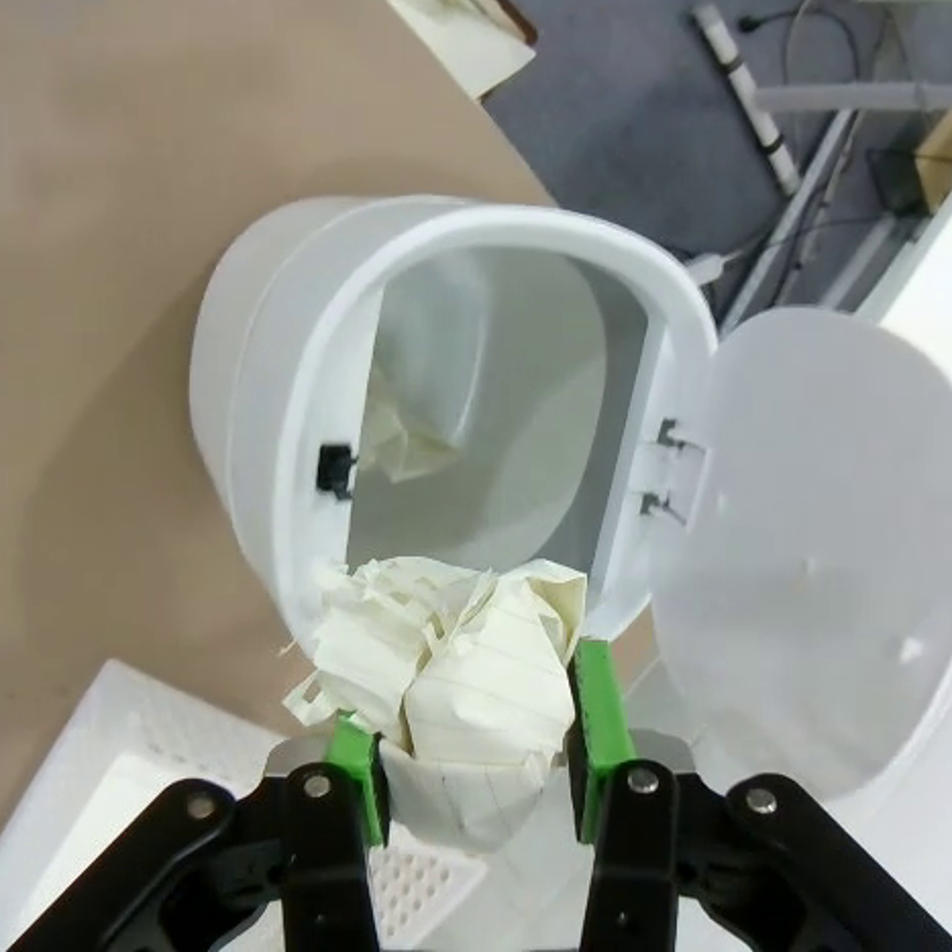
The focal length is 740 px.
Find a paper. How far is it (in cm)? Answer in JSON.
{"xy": [445, 657], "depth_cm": 11.4}
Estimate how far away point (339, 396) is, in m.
0.158
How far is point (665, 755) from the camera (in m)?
0.111
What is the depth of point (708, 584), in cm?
19.9
